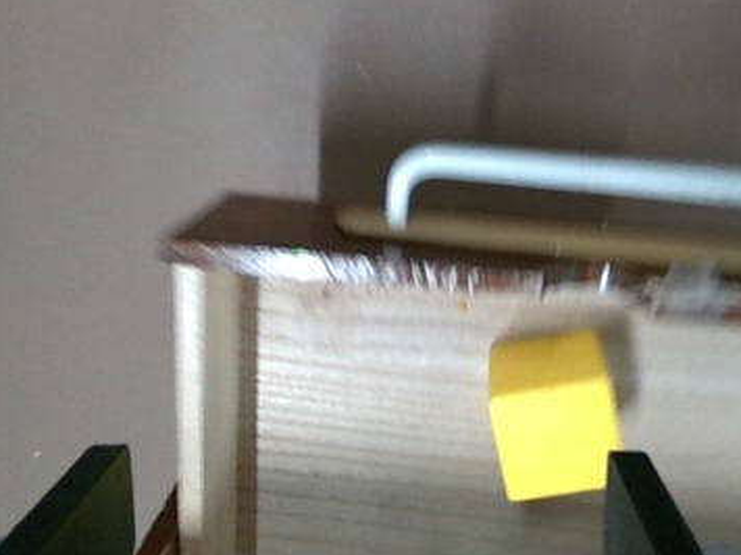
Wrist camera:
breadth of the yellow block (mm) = 52
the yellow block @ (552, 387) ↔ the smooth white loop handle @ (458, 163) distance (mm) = 103
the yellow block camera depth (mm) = 336
